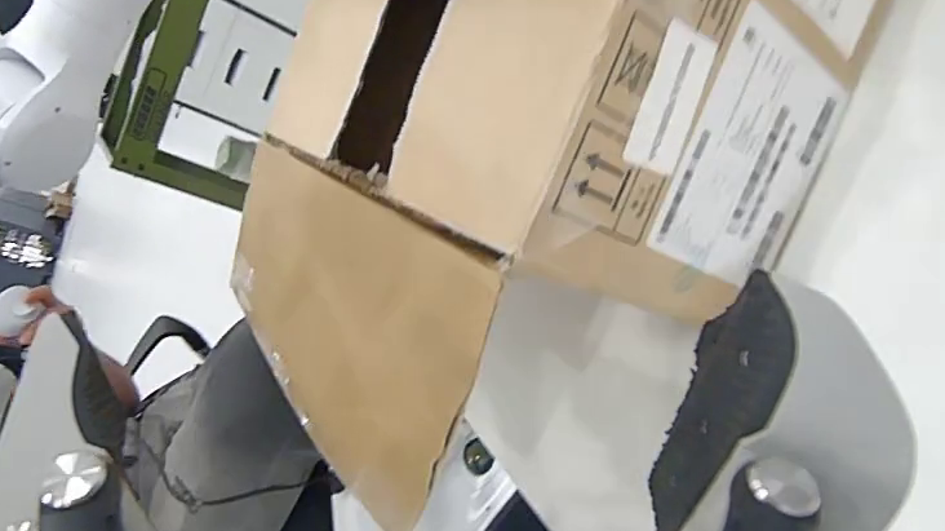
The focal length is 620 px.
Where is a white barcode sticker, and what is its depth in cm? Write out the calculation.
Position in the image: (768, 120)
Edge pixels: (703, 270), (800, 44)
Size in pixels = √((800 − 703)² + (270 − 44)²) = 246 px
Real size ≈ 10.4 cm
Distance from the camera = focal length × real size ÷ size in pixels = 620 × 10.4 ÷ 246 = 26.2 cm
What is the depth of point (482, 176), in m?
0.23
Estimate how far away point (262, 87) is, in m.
2.00
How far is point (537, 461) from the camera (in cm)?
39.5
